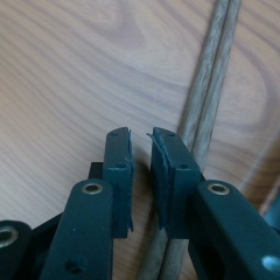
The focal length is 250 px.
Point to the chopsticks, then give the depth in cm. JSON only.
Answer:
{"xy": [212, 75], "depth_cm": 13.2}

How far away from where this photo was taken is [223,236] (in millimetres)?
56

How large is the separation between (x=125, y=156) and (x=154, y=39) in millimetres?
81

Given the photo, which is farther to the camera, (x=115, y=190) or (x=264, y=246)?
(x=115, y=190)

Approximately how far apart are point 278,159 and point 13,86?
0.427ft

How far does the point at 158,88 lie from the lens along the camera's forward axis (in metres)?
0.13

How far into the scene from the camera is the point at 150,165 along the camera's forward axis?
0.326ft

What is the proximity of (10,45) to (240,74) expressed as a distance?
0.12 metres

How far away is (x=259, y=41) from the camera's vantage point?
14.2 centimetres

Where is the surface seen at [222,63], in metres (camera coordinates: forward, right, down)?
(0.134, 0.042, -0.039)

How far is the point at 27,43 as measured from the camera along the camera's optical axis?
0.12 m

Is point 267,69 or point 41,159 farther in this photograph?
point 267,69

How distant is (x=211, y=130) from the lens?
0.406 ft

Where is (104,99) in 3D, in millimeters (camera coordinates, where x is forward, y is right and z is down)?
(121, -17, -19)

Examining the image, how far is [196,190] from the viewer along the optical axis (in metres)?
0.07

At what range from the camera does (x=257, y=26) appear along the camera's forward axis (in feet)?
0.47

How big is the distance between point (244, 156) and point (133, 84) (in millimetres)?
63

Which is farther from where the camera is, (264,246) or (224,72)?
(224,72)
